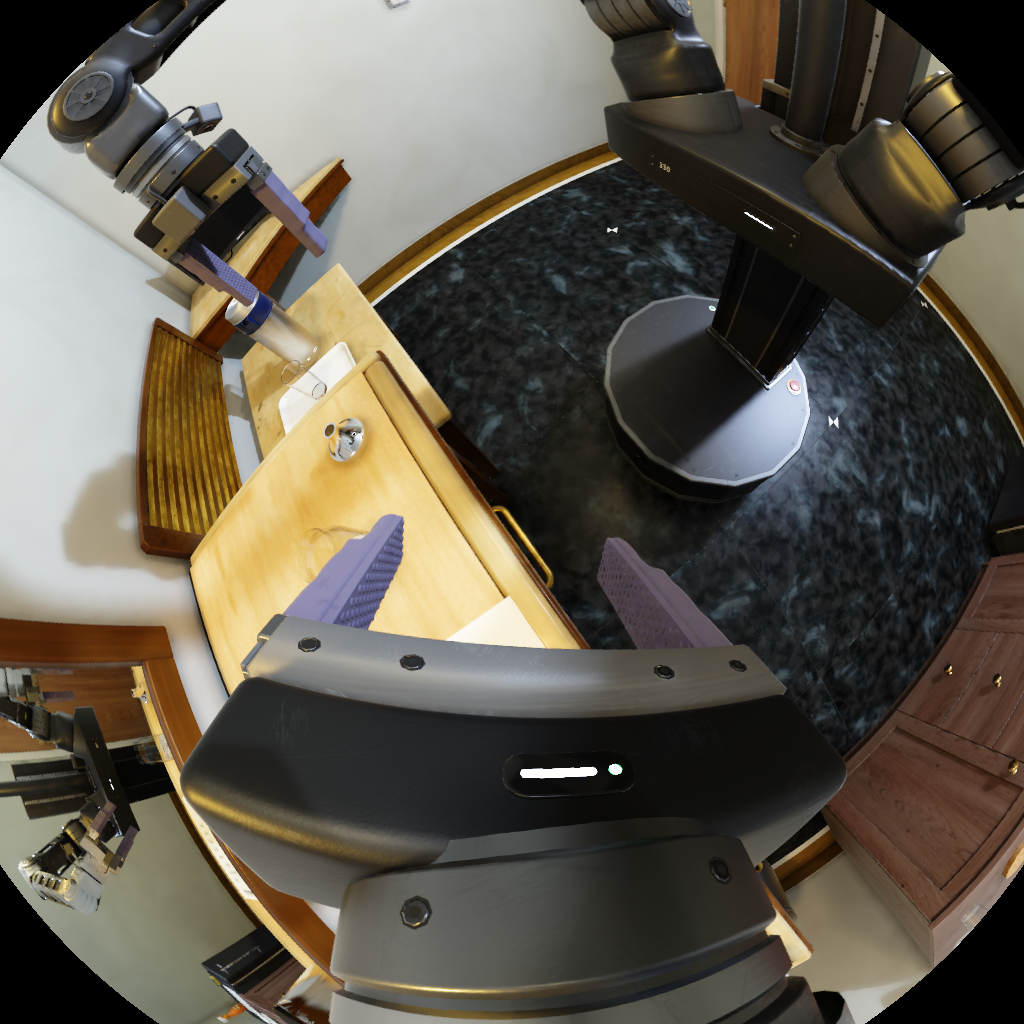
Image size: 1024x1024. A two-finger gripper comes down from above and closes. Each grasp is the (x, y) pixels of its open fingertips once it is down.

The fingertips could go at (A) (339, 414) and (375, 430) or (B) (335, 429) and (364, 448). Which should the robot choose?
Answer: B

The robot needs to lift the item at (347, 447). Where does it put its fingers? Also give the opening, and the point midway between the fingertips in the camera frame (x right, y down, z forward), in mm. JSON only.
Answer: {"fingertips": [[339, 412], [348, 468]], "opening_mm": 86, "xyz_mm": [-211, -91, 432]}

